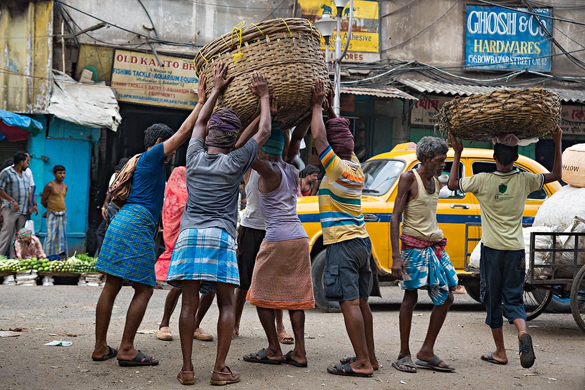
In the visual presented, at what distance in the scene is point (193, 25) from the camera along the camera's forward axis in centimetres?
1453

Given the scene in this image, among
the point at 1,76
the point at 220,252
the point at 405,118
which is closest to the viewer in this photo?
the point at 220,252

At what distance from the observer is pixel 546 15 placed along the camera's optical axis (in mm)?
16188

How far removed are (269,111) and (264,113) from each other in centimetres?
6

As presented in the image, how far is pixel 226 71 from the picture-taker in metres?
4.57

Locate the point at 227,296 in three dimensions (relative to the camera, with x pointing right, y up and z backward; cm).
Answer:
(-44, -68, -455)

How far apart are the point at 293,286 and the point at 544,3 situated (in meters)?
13.8

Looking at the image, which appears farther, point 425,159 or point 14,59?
point 14,59

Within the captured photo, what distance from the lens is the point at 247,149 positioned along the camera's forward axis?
14.8 feet

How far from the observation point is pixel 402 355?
5.16 metres

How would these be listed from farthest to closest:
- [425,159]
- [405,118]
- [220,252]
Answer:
[405,118] > [425,159] > [220,252]

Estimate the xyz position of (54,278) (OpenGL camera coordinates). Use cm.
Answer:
(-363, -128, -1032)

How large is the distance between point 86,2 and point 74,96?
83.5 inches

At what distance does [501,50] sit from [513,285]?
11884mm

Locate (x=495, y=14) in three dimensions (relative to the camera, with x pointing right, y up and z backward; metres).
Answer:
(4.79, 4.26, -15.94)

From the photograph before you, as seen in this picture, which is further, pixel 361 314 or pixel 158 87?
pixel 158 87

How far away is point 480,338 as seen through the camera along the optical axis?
670cm

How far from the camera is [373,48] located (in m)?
15.3

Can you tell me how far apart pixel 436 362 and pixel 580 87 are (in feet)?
43.6

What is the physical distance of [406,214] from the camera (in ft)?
17.6

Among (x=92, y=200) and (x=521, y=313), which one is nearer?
(x=521, y=313)

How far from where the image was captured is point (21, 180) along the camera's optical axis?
11289mm

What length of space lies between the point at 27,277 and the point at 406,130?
9.18 metres
